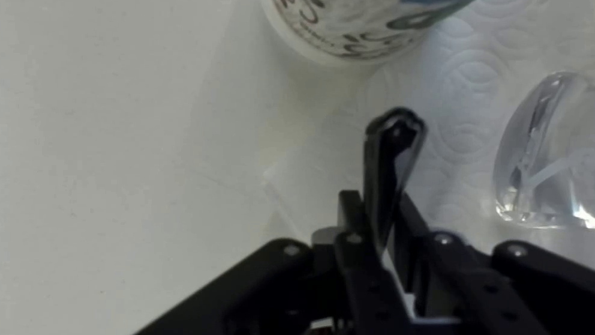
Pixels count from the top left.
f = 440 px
Q: How far away from the viewer does point 364,212 sit (metres)?
A: 0.147
Q: need distance point 364,212 to point 250,113
In metres, please.
A: 0.094
Q: Please compute the straight-line distance between point 439,325 and point 164,78. In metres, please.
A: 0.166
Q: Depth to point 250,113, please. In metres, please.
A: 0.218
